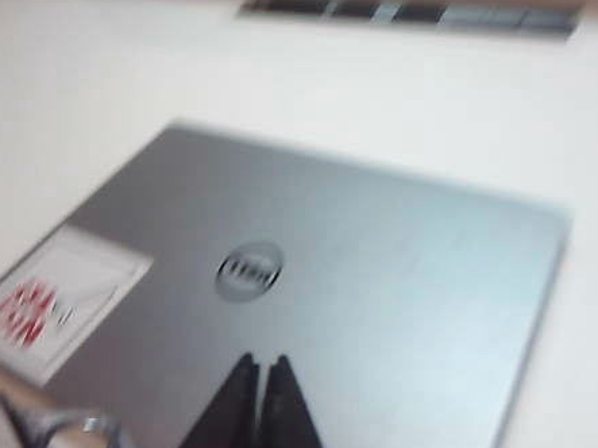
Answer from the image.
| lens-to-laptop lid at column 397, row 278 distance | 34.7 cm |
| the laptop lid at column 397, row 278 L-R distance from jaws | right 4.7 cm |
